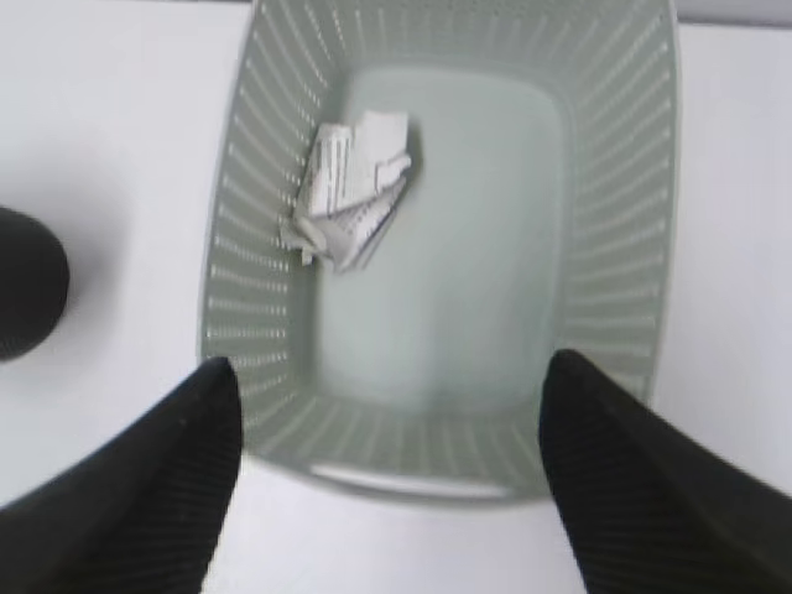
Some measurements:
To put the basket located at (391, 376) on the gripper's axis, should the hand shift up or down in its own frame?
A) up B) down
B) down
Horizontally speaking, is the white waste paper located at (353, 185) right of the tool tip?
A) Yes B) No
B) No
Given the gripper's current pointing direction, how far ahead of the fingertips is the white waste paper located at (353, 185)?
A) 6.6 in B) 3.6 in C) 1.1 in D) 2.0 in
A) 6.6 in
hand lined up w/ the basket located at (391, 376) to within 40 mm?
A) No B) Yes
A) No
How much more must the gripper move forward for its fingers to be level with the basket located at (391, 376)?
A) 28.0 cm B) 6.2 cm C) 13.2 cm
C) 13.2 cm
